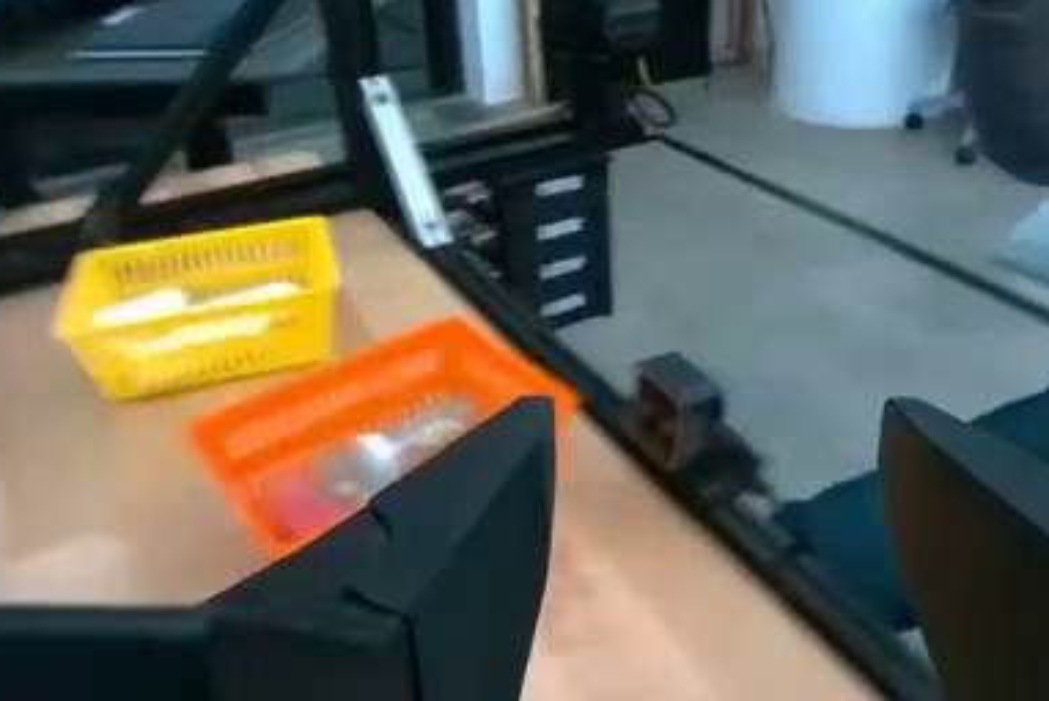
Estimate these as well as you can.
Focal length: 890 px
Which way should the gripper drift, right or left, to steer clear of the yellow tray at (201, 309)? right
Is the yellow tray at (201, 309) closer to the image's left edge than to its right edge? yes
